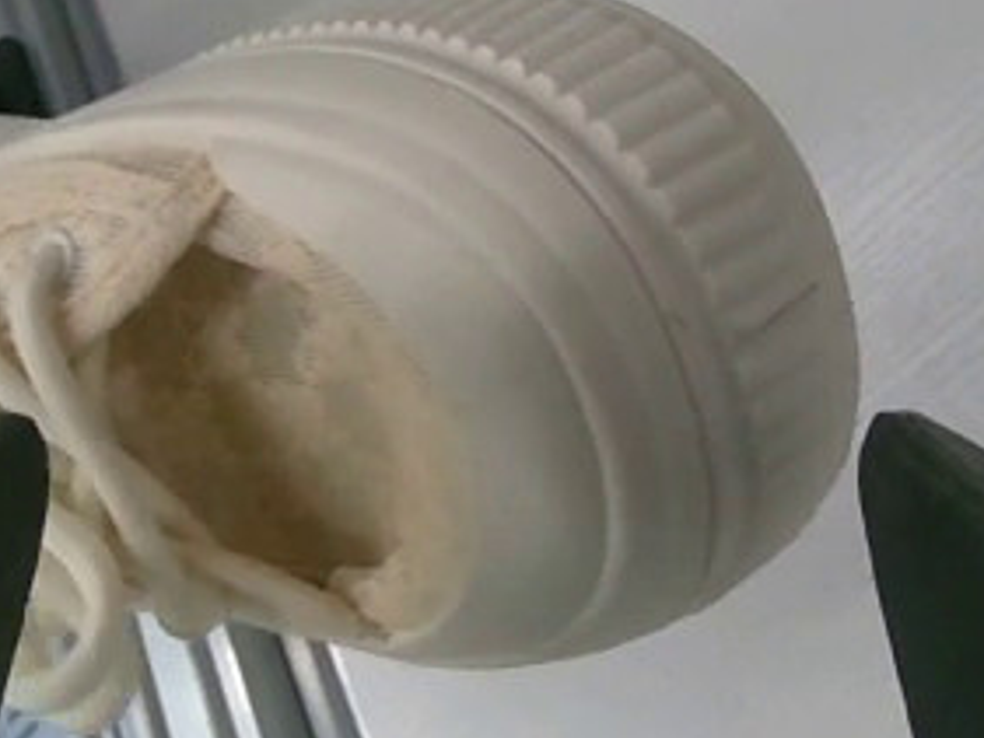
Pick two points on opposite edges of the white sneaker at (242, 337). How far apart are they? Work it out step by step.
True size ≈ 7.9 cm
Edge pixels: (172, 73), (323, 638)
Size in pixels = √((323 - 172)² + (638 - 73)²) = 585 px
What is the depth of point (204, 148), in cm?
17.6
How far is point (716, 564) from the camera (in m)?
0.165
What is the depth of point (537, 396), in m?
0.152
